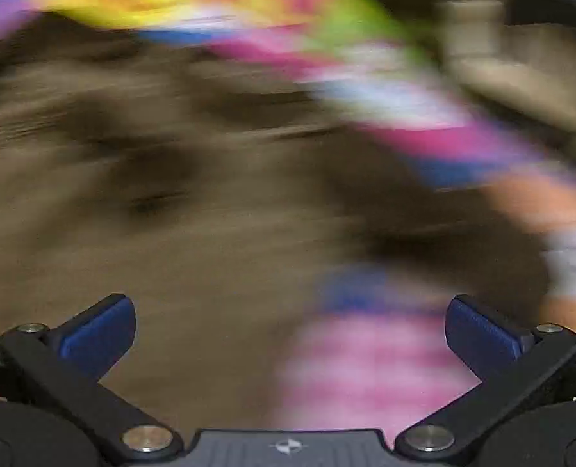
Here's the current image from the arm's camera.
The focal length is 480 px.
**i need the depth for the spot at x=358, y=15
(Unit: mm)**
861

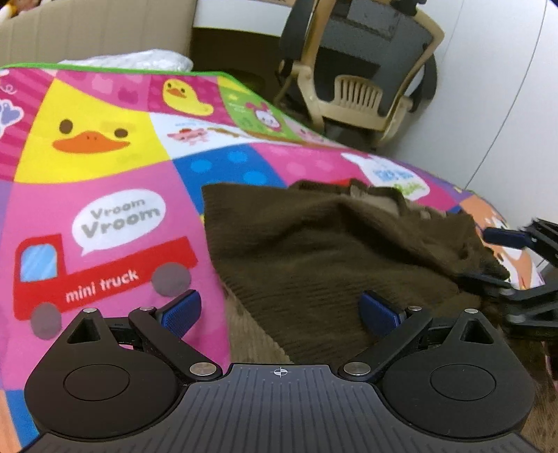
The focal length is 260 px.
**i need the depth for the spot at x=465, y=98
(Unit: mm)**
639

